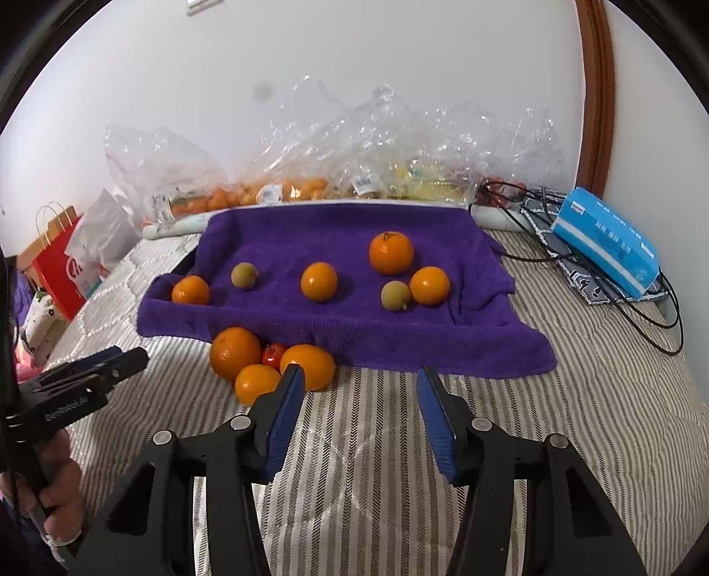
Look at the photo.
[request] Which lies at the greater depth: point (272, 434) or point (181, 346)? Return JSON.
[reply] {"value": "point (181, 346)"}
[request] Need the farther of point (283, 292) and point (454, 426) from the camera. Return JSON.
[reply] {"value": "point (283, 292)"}
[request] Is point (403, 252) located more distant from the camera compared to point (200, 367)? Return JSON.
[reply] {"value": true}
